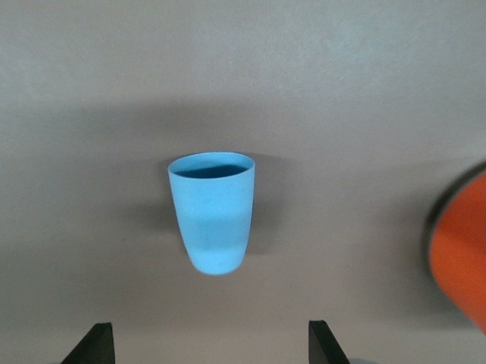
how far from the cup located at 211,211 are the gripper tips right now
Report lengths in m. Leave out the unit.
0.126
